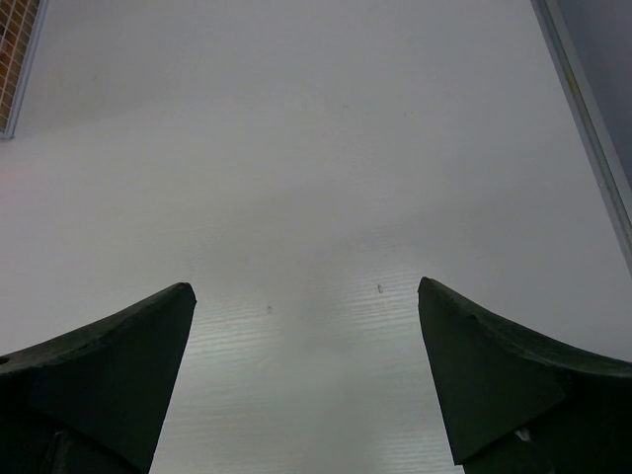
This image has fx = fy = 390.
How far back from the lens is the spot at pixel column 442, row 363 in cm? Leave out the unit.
12.0

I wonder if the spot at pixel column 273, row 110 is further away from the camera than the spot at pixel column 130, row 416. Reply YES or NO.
YES

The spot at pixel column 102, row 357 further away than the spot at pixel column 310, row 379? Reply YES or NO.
NO

